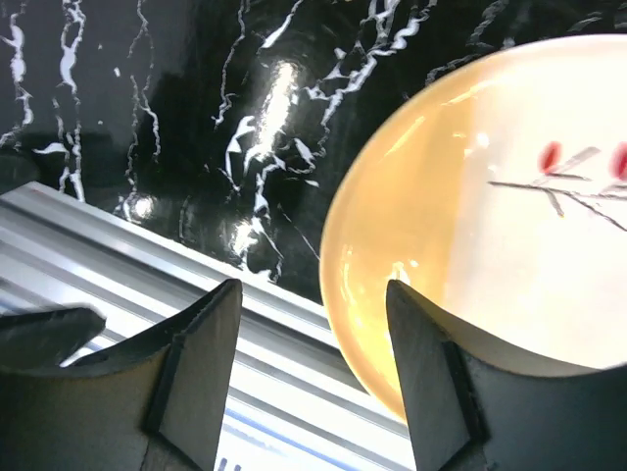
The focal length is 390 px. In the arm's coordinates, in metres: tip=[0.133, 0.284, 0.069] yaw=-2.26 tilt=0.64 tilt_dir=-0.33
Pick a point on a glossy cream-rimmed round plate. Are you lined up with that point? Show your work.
Glossy cream-rimmed round plate: at (484, 198)
Spot straight below the gripper: (338, 252)
Offset right in the image ≈ 0.067 m
Offset up in the image ≈ 0.029 m
Image right, in the arm's axes = (cos(yaw), sin(yaw)) = (cos(-2.26), sin(-2.26)) = (-0.636, -0.772)
Image up, in the arm's axes = (-sin(yaw), cos(yaw)) = (0.772, -0.636)
Move = offset right × image right + offset up × image up = 0.067 × (-0.636, -0.772) + 0.029 × (0.772, -0.636) = (-0.020, -0.070) m
Goal = tip + move = (0.133, 0.284) + (-0.020, -0.070) = (0.113, 0.214) m
Distance to move = √((-0.020)² + (-0.070)²) = 0.073 m
Lined up (within 0.02 m)? 0.073 ≥ 0.02, so no
